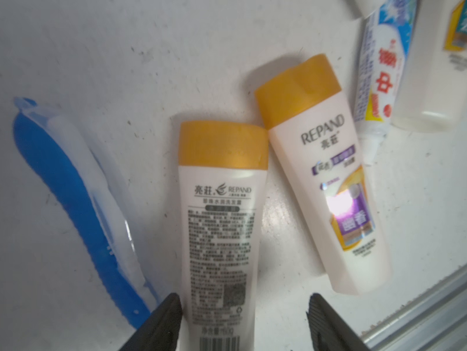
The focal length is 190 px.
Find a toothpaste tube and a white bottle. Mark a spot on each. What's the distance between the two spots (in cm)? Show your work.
Toothpaste tube: at (384, 50), depth ≈ 11.1 cm
White bottle: at (303, 104), depth ≈ 9.0 cm
Offset across the image ≈ 6.4 cm
Depth offset = 11.1 − 9.0 = 2.1 cm
Total distance = √(offset across the image² + depth offset²) = √(6.4² + 2.1²) = 6.7 cm
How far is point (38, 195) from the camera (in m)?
0.091
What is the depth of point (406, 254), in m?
0.146
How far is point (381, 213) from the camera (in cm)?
13.5
